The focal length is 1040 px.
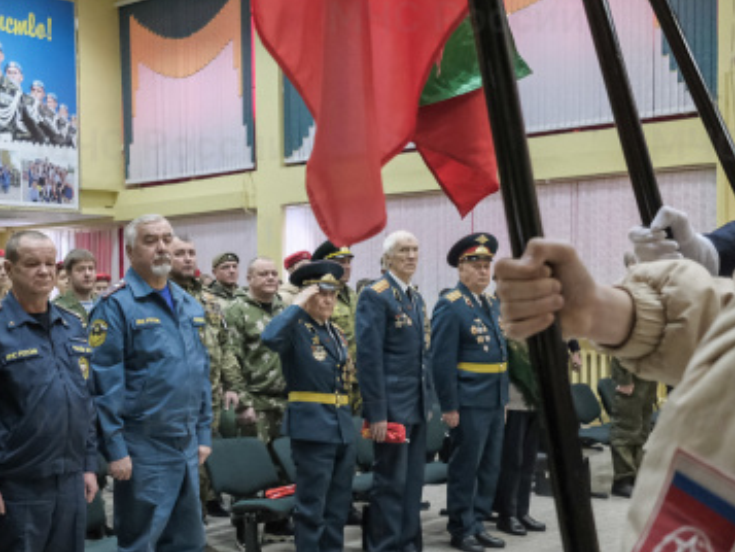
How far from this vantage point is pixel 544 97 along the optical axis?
10494 millimetres

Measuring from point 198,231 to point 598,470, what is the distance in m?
6.46

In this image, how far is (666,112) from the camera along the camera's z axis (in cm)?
971

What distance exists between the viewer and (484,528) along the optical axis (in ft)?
22.3

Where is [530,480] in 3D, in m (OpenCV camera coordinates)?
(1.08, 1.38, 7.10)

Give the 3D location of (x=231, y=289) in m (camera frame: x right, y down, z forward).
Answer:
(-1.08, 0.11, 8.18)

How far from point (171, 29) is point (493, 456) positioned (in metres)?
8.78

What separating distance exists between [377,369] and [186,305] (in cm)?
166

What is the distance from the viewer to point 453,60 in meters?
1.71

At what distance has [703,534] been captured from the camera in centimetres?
60

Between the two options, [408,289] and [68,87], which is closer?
[408,289]

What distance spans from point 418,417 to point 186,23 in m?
8.86

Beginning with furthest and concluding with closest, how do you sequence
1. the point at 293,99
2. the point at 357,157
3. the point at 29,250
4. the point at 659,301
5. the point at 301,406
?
the point at 293,99 → the point at 301,406 → the point at 29,250 → the point at 357,157 → the point at 659,301

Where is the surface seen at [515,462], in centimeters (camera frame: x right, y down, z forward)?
(95, 123, 691)

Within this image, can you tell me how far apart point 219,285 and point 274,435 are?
1773 millimetres

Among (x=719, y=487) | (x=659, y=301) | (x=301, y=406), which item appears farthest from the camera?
(x=301, y=406)

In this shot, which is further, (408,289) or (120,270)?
(120,270)

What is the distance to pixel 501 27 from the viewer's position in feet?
3.26

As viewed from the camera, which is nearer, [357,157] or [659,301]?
[659,301]

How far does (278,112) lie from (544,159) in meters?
3.55

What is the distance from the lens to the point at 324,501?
5304 millimetres

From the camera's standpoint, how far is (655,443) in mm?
666

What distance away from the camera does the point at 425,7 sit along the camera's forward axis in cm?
159
